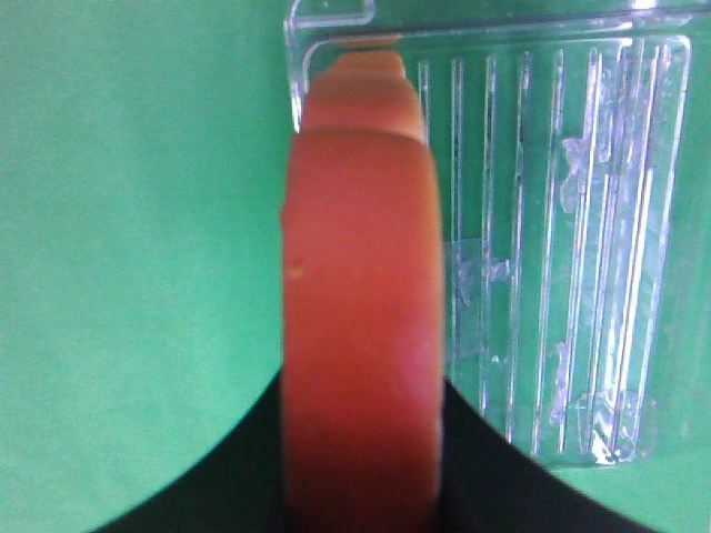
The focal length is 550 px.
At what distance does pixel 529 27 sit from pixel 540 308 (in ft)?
0.33

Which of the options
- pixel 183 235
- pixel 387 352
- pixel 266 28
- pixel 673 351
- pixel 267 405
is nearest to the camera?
pixel 387 352

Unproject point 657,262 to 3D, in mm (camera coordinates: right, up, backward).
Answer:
(113, -8, -205)

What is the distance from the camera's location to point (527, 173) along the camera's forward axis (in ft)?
0.63

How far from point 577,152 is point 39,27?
18.1 cm

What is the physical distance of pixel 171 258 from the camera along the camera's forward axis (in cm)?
20.0

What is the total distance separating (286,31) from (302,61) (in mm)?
10

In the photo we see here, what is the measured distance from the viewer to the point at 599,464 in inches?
9.31

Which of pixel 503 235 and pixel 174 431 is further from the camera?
pixel 174 431

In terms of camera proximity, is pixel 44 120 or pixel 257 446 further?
pixel 44 120

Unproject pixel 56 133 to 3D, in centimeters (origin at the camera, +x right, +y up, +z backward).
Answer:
(-9.9, 3.6, -18.4)

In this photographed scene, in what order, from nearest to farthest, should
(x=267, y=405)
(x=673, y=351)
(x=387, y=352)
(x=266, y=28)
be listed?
1. (x=387, y=352)
2. (x=267, y=405)
3. (x=266, y=28)
4. (x=673, y=351)

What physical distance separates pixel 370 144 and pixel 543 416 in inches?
7.70

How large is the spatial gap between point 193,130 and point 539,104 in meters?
0.12

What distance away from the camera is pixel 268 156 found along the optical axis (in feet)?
0.62

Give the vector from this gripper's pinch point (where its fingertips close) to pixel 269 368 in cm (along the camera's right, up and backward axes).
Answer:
(-3.3, -1.8, -9.6)

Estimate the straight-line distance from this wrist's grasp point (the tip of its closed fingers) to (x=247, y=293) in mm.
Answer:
95

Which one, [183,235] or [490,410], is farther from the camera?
[490,410]

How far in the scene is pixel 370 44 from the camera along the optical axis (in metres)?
0.18

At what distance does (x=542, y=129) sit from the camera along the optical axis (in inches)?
7.41

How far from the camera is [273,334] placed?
0.695ft

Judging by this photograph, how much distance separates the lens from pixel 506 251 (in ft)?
0.66

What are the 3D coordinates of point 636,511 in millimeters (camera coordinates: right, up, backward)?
(126, -120, -247)

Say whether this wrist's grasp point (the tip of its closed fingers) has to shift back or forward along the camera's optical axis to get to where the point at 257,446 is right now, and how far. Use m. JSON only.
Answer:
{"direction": "back", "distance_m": 0.042}

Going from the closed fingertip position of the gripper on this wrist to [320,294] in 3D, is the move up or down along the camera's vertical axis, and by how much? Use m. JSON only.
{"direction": "up", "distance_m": 0.026}

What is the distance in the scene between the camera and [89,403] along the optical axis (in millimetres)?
219

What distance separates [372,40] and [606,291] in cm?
12.6
